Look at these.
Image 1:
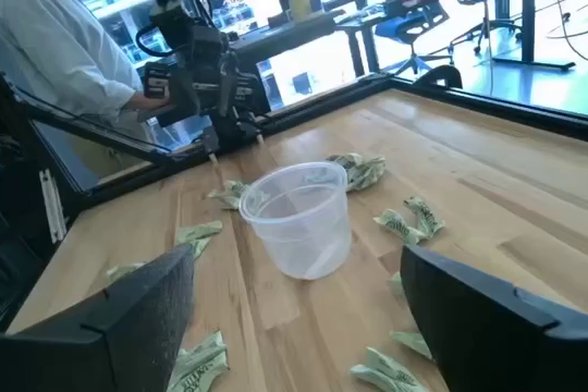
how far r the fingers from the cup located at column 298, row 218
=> about 184 mm
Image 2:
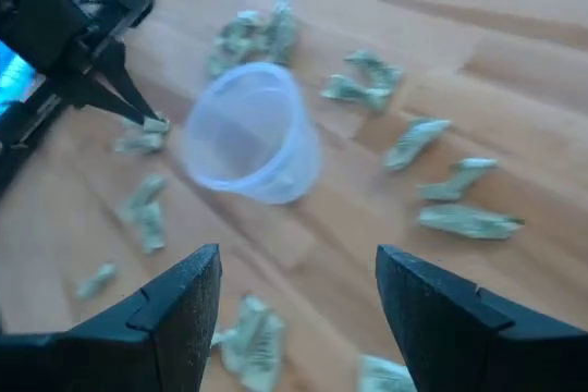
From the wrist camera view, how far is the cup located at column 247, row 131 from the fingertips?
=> about 248 mm
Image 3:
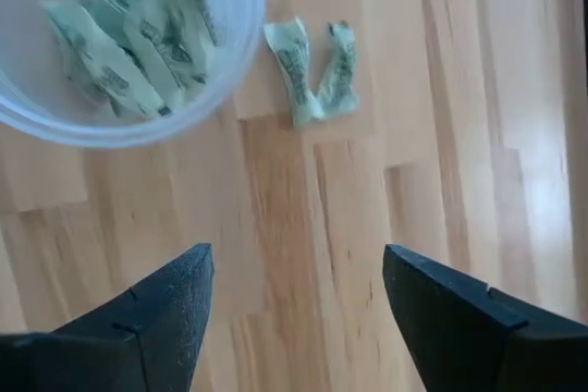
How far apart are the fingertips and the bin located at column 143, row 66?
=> about 121 mm
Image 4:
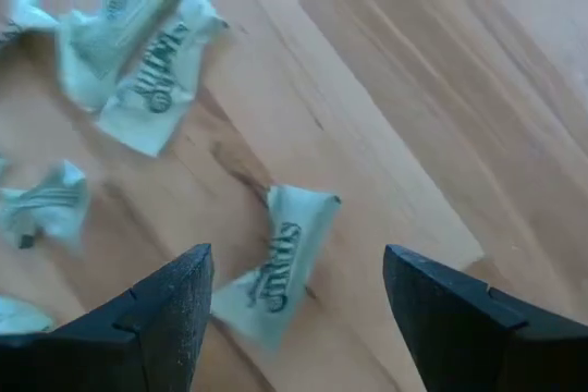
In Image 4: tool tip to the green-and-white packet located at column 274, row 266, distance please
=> about 13 mm
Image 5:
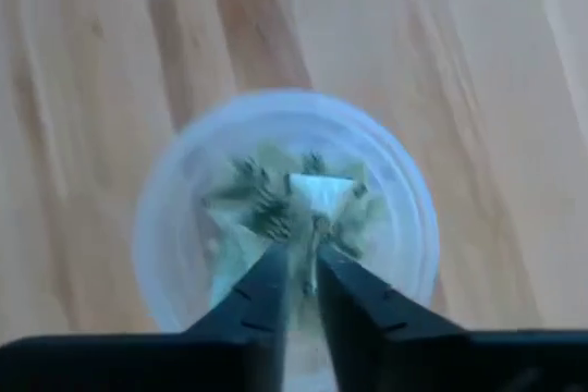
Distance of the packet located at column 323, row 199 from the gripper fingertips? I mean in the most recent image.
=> about 30 mm
